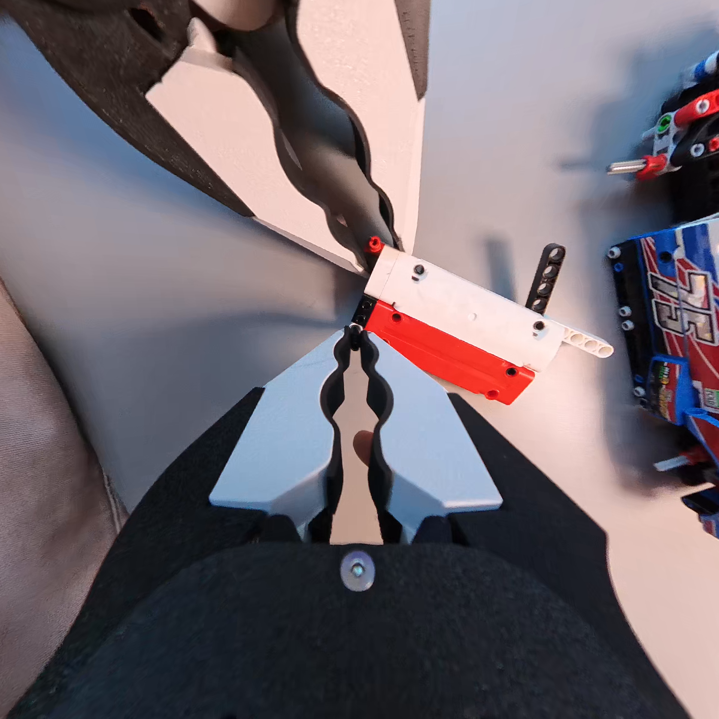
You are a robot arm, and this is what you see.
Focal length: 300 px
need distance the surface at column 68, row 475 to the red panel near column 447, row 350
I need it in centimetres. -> approx 20.7cm
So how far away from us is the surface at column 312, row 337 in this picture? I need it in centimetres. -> Estimated at 16.6cm.
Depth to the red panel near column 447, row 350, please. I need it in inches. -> Looks like 5.9in.
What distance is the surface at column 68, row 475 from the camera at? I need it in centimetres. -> I'd estimate 15.8cm.
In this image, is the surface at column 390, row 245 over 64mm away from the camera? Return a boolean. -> true
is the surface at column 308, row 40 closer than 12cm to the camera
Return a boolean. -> true
